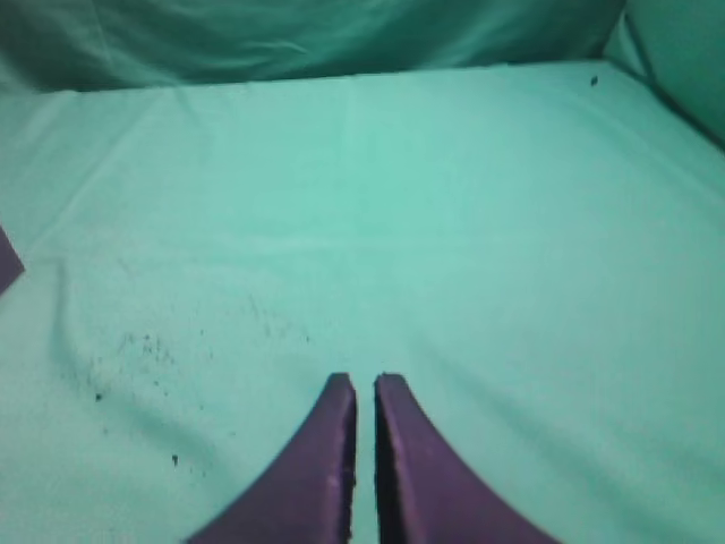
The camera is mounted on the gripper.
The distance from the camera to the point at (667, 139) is 18.8 in.
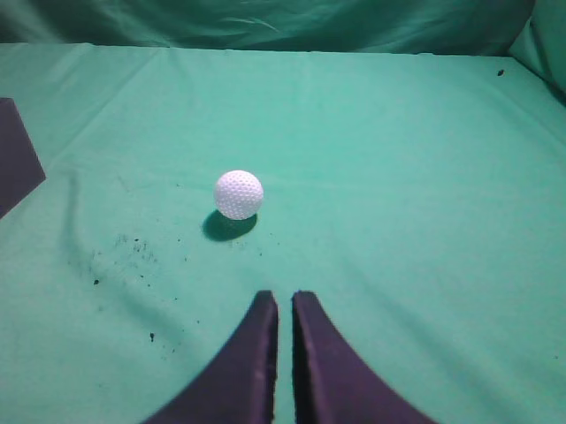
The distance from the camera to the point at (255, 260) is 12.4 in.
